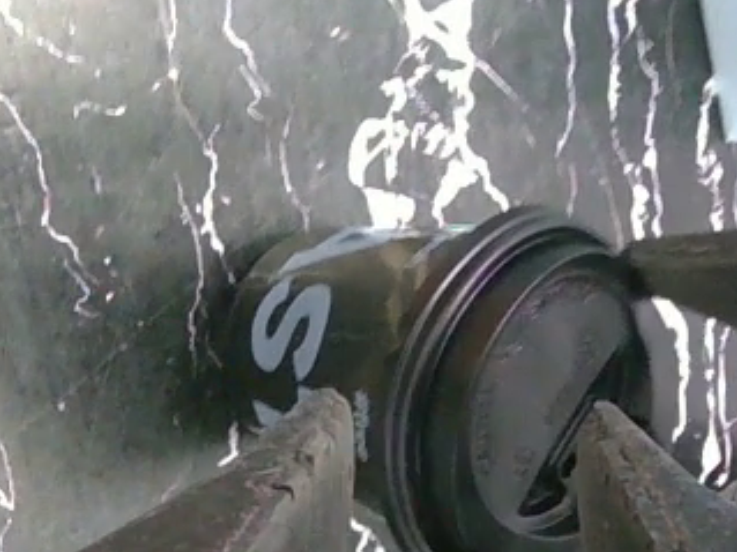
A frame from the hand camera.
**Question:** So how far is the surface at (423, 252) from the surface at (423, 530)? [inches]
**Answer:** It comes to 2.3 inches.

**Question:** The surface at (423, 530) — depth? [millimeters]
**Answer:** About 207 millimeters from the camera.

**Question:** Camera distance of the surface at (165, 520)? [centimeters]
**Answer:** Close to 9.7 centimeters.

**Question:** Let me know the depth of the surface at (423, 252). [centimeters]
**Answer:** Around 22.0 centimeters.

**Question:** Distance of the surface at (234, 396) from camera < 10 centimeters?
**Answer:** Nope.

